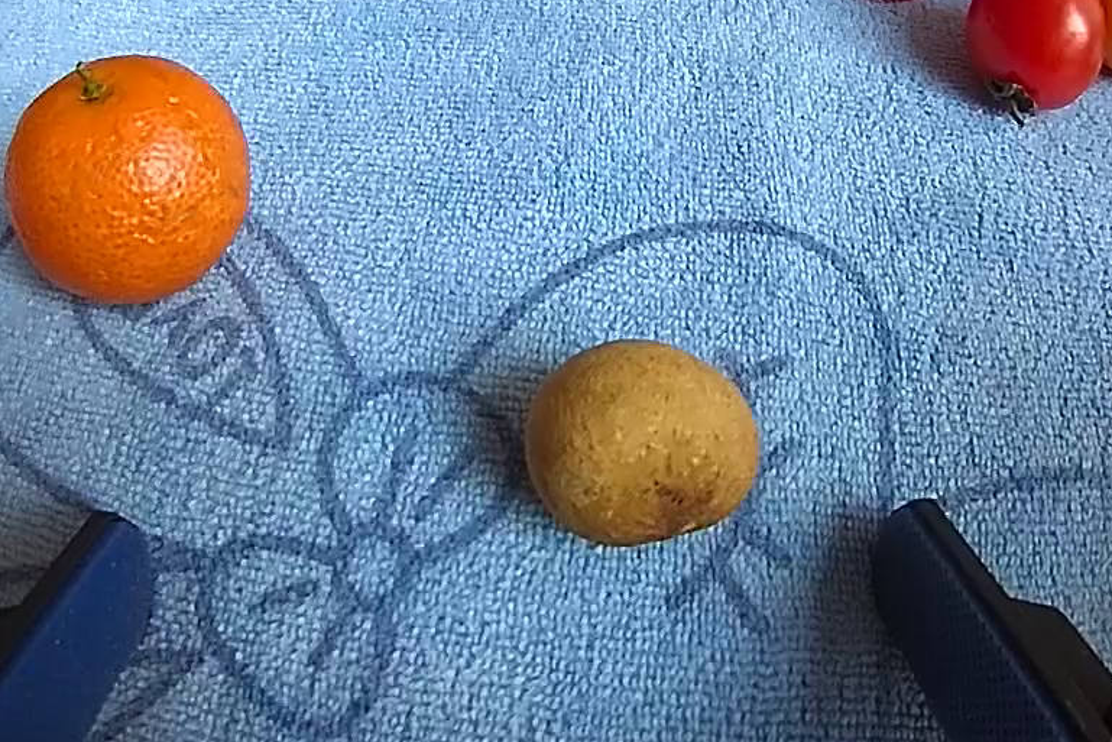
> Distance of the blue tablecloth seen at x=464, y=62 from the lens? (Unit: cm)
15.7cm
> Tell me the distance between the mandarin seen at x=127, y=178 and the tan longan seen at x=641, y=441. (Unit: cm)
7.6cm
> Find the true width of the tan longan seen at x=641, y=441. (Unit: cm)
2.7cm
